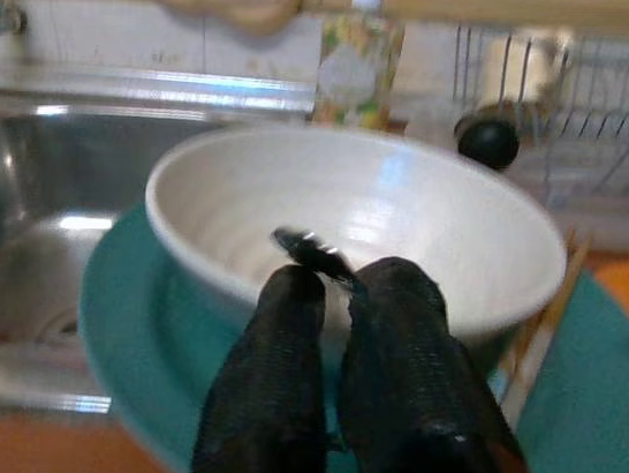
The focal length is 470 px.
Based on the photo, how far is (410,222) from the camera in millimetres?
241

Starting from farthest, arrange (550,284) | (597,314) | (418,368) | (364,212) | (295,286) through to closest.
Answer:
(364,212) > (597,314) > (550,284) > (295,286) > (418,368)

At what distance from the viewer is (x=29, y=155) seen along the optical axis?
20.20 inches

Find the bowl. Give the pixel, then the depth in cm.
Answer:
[355,222], 25.0 cm

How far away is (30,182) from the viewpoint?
0.53 meters

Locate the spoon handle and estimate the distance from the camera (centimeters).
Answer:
(313, 253), 9.9 centimeters

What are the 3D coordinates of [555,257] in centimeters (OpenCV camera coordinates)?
(8.6, 0.8, 16.9)

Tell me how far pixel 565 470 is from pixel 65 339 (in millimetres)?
434

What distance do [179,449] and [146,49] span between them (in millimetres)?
553

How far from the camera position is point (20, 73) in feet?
1.85

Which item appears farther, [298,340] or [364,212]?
[364,212]

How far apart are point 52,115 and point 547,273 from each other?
535 mm

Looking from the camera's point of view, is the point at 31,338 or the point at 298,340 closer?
the point at 298,340

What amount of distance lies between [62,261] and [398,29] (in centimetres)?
43.6

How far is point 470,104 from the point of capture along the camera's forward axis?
1.780ft

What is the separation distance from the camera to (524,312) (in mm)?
136

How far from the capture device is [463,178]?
0.761ft

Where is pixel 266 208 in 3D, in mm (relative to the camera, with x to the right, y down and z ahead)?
(-25, -15, 240)

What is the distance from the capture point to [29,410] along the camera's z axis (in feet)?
0.57
